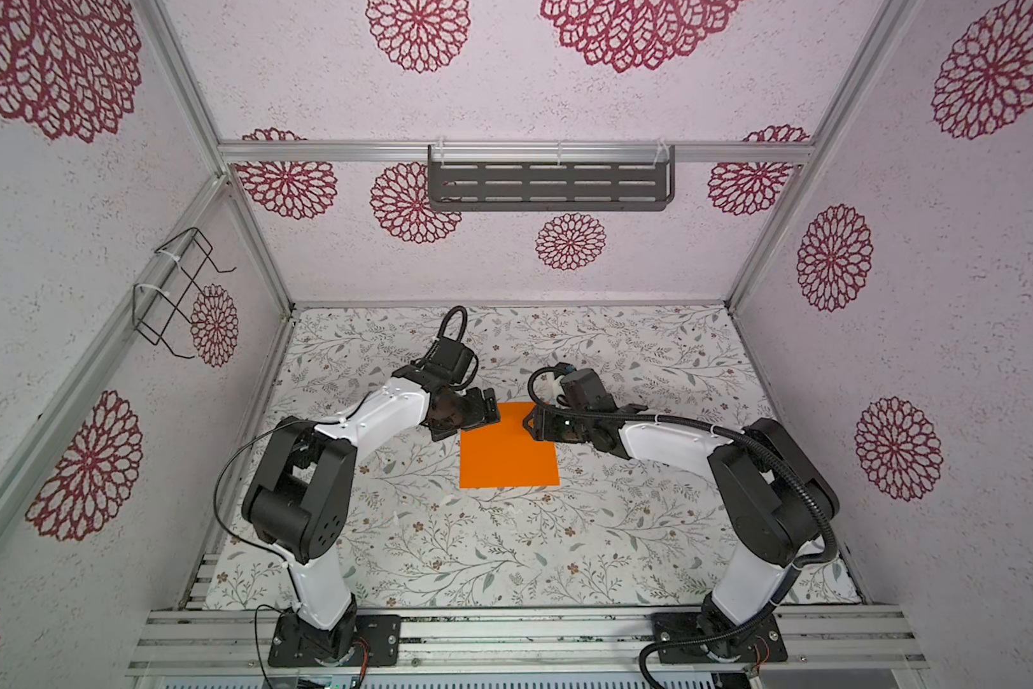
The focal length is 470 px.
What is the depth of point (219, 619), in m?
0.786
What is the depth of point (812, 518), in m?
0.436
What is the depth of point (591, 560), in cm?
83.6
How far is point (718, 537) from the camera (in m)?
0.864
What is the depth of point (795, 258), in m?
1.050
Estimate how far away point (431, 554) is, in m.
0.845
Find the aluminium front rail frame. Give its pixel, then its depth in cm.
(175, 640), 76.8 cm
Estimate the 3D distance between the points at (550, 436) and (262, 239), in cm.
80.3
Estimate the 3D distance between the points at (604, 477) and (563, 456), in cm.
8.9
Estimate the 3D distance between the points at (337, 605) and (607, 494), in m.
0.520
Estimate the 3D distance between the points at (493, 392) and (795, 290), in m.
0.727
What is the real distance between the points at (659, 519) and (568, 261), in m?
0.636
